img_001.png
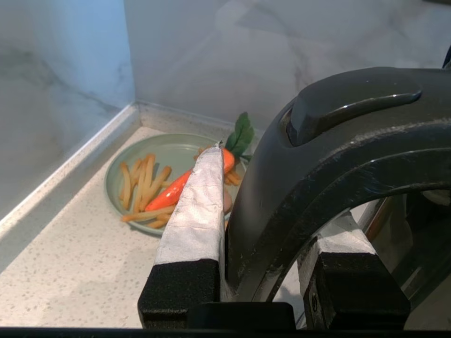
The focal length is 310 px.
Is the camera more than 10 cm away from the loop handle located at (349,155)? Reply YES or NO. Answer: NO
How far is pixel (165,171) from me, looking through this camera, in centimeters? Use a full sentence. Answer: From the lens, pixel (165,171) is about 46.0 cm away.
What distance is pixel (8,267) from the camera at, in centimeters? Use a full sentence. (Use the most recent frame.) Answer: Relative to the camera, pixel (8,267) sits at a depth of 34.5 cm.
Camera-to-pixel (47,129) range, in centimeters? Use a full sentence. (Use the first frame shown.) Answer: In camera coordinates, pixel (47,129) has a depth of 37.8 cm.
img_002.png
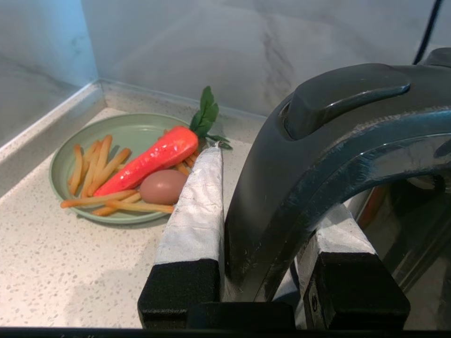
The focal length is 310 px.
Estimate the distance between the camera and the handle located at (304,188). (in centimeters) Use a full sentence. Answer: Seen from the camera, the handle located at (304,188) lies at a depth of 8.0 cm.
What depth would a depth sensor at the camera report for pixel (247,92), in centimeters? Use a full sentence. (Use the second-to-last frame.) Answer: In camera coordinates, pixel (247,92) has a depth of 44.8 cm.
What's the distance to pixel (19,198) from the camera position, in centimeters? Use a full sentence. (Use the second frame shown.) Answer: Pixel (19,198) lies at roughly 37.2 cm from the camera.
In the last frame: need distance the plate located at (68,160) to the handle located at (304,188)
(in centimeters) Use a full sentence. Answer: Going straight from the plate located at (68,160) to the handle located at (304,188) covers 39.9 cm.
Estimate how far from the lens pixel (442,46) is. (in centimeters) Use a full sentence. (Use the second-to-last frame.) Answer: Pixel (442,46) sits 34.7 cm from the camera.
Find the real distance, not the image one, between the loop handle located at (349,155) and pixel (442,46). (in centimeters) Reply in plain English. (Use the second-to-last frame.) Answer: Straight-line distance, the loop handle located at (349,155) to pixel (442,46): 37.8 cm.
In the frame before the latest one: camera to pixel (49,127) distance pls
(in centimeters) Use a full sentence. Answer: The camera depth at pixel (49,127) is 38.0 cm.
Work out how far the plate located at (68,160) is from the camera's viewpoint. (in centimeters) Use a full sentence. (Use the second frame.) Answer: By my estimate, the plate located at (68,160) is 40.6 cm from the camera.
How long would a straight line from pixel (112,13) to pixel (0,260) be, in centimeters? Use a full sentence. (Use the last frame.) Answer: From pixel (112,13) to pixel (0,260) it is 31.4 cm.
